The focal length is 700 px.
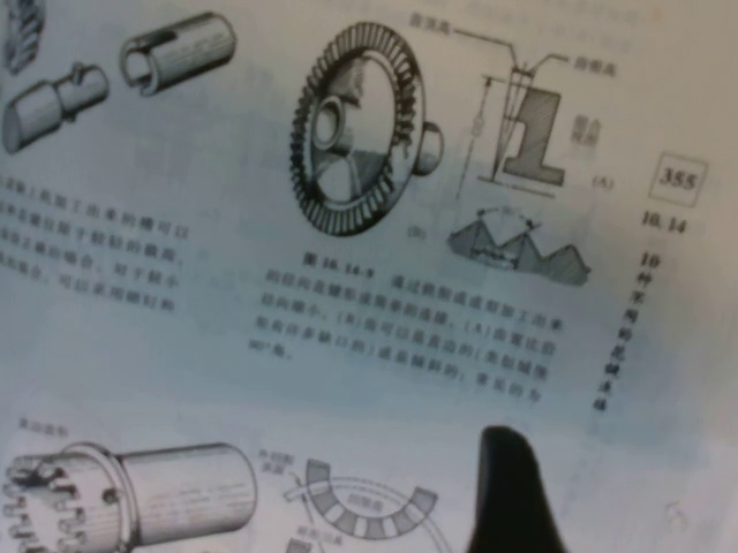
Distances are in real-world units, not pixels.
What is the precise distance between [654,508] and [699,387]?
0.03m

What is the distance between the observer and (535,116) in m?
0.13

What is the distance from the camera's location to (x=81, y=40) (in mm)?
131

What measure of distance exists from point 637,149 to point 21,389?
0.424 feet

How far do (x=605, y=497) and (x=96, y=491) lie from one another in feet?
0.34

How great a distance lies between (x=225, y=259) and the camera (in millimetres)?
137

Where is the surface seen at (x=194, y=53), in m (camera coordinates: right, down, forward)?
(-0.032, -0.044, 0.130)

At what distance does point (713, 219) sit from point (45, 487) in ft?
0.47

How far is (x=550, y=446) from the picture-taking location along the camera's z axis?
0.463 ft

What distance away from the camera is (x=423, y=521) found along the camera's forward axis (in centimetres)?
14.8

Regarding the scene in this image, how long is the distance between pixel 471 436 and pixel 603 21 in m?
0.08

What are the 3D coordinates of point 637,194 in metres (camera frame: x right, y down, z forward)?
(0.050, -0.018, 0.131)

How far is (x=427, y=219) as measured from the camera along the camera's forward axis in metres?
0.14

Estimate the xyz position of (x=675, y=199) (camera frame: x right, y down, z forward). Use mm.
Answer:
(57, -17, 130)

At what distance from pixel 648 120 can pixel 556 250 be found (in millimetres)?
29

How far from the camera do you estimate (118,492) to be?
147mm

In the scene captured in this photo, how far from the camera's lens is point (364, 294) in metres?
0.14

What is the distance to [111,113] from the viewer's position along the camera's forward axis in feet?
0.43
